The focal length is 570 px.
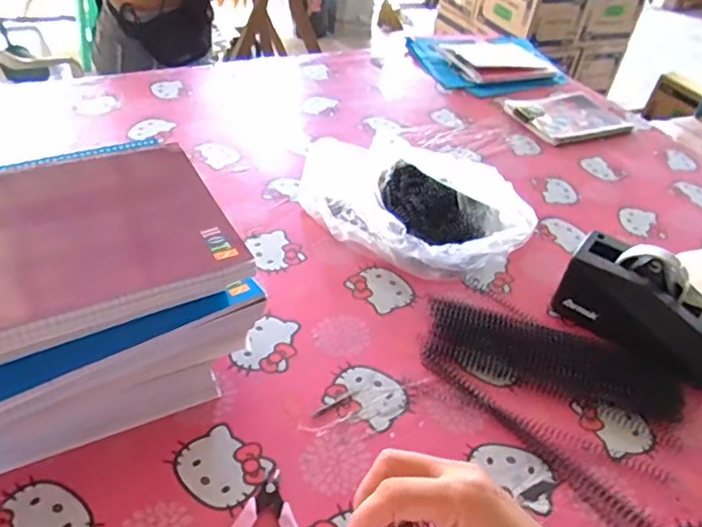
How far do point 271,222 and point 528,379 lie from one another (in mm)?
402

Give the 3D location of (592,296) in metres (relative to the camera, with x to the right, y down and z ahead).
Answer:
(0.289, 0.040, 0.692)

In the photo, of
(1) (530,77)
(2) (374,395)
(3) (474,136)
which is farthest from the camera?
(1) (530,77)

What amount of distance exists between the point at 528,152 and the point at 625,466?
640 millimetres

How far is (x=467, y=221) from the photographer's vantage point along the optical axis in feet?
2.643

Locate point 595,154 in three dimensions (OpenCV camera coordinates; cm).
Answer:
(45.0, -20.1, 106.2)

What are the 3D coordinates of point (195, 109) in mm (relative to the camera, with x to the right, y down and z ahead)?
(-283, -281, 1045)

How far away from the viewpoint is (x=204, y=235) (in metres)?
0.491

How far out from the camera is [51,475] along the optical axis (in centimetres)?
50.4

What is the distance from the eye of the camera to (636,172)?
103.4 cm

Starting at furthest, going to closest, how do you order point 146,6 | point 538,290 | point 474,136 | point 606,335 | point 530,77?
1. point 146,6
2. point 530,77
3. point 474,136
4. point 538,290
5. point 606,335

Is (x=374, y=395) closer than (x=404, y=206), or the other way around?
(x=374, y=395)

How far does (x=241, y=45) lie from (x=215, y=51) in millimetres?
117

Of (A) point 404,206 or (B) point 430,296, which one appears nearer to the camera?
(B) point 430,296

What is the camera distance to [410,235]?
74.0cm

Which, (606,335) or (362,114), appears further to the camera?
(362,114)

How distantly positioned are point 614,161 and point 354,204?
54.6 cm

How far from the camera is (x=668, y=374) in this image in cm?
64.7

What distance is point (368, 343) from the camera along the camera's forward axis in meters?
0.661

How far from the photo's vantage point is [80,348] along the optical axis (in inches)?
18.73

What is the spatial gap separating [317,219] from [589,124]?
65.9 centimetres

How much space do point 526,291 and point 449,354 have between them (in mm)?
177

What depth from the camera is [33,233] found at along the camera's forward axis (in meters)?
0.494
